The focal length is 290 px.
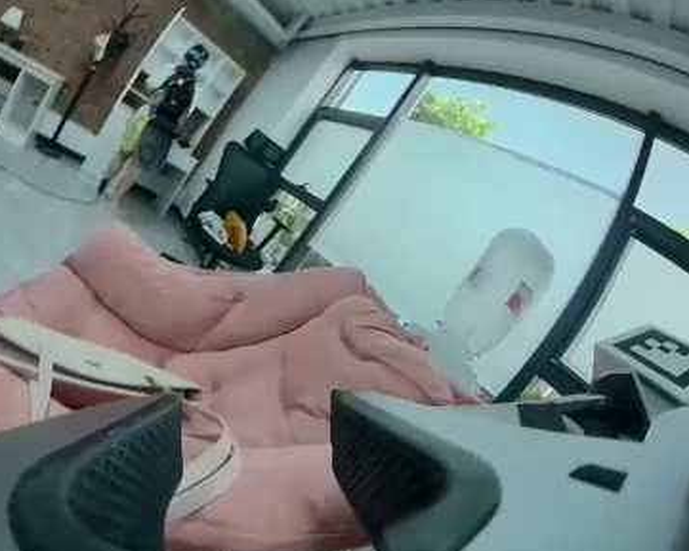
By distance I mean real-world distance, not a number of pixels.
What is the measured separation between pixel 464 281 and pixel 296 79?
3144 millimetres

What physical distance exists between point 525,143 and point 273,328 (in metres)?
2.272

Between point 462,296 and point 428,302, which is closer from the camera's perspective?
point 462,296

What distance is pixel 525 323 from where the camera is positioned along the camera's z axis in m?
1.675

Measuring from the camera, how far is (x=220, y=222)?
6.384ft

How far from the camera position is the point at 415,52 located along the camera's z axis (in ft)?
8.087

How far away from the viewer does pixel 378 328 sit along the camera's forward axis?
53.4cm

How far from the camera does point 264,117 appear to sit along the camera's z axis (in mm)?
3176

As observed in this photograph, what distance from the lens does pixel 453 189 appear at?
7.155 ft

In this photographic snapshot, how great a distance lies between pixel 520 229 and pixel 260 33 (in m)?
4.234

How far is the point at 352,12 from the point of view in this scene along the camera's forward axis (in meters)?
2.679

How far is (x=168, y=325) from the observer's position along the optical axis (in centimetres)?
64.6

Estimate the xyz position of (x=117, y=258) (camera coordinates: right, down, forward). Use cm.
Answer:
(-57.9, -3.8, 59.7)

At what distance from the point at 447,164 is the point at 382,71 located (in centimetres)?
160.0

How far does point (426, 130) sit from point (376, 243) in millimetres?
1102

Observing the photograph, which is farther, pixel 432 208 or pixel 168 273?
pixel 432 208

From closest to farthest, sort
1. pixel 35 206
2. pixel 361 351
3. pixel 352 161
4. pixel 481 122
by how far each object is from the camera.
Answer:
pixel 361 351 → pixel 35 206 → pixel 481 122 → pixel 352 161

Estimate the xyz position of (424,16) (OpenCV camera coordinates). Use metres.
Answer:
(0.855, -2.245, 2.081)

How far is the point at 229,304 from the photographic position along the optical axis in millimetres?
711

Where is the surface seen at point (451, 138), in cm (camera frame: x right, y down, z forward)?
(92.1, -110.2, 228.6)

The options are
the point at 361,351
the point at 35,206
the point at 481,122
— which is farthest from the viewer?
the point at 481,122

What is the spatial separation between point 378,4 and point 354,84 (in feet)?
3.142

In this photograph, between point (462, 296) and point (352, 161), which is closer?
point (462, 296)
